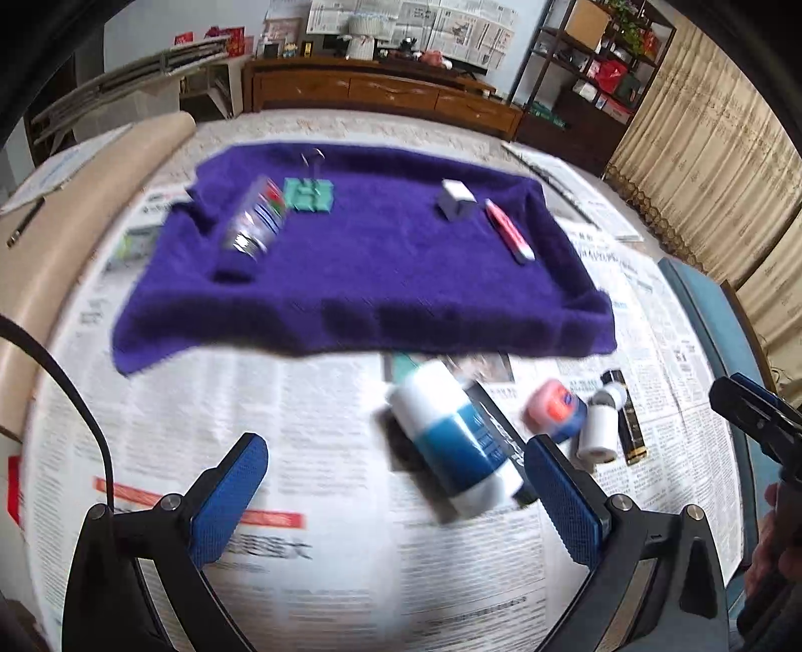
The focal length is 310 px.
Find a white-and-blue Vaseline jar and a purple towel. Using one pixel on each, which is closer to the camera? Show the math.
White-and-blue Vaseline jar: at (430, 403), depth ≈ 13.6 cm
Purple towel: at (380, 272), depth ≈ 21.2 cm
Comparison: 13.6 < 21.2
Closer to the camera: white-and-blue Vaseline jar
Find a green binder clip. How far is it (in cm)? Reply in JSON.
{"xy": [310, 195], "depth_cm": 22.9}
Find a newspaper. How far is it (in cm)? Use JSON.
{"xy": [349, 551], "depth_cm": 12.4}
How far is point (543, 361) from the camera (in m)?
0.207
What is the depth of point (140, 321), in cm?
13.5
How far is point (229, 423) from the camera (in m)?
0.143
